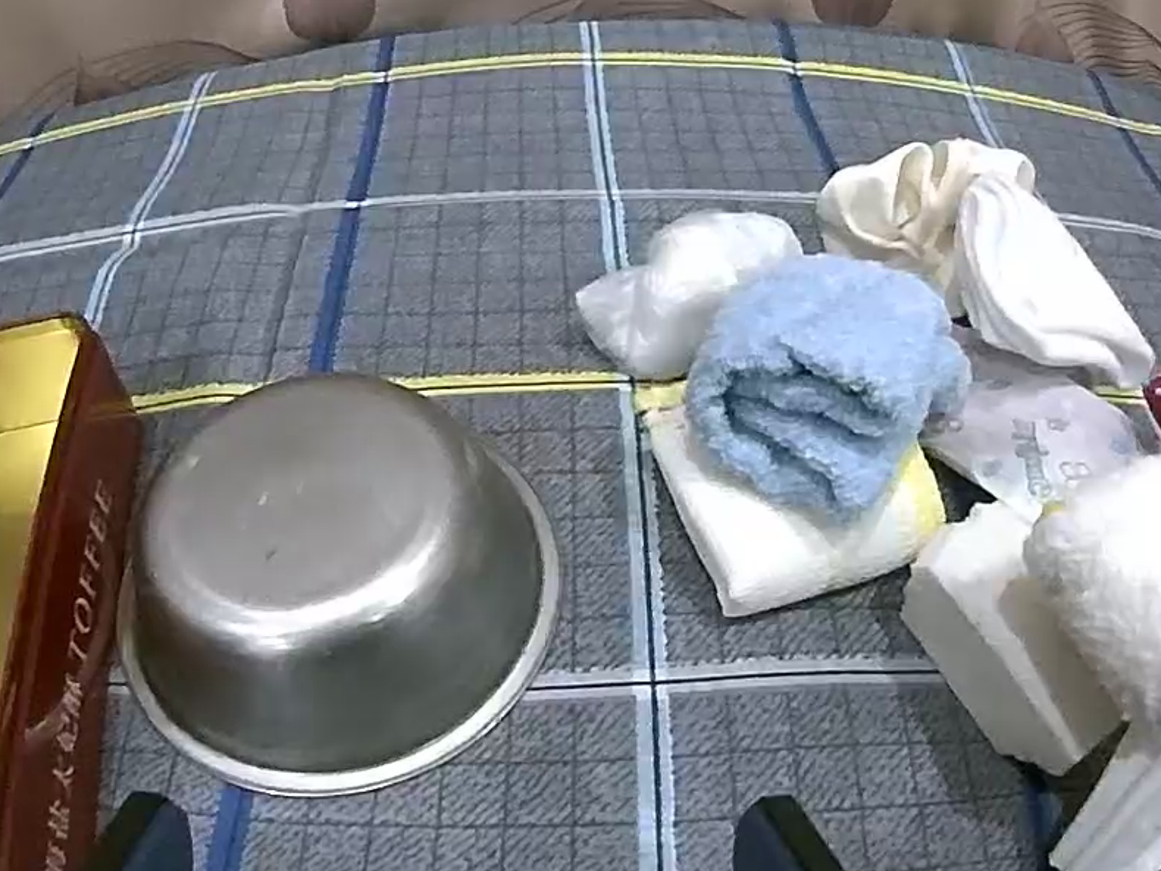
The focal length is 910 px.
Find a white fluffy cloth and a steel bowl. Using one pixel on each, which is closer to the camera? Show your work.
White fluffy cloth: at (1033, 294), depth ≈ 23.1 cm
Steel bowl: at (340, 592), depth ≈ 20.4 cm
Compare the depths: 20.4 < 23.1
Closer: steel bowl
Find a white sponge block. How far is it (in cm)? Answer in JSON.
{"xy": [976, 611], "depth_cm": 19.8}
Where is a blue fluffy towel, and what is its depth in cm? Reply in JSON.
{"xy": [822, 366], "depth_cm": 19.5}
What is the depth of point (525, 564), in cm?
23.7
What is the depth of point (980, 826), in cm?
19.0
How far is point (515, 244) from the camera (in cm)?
33.0
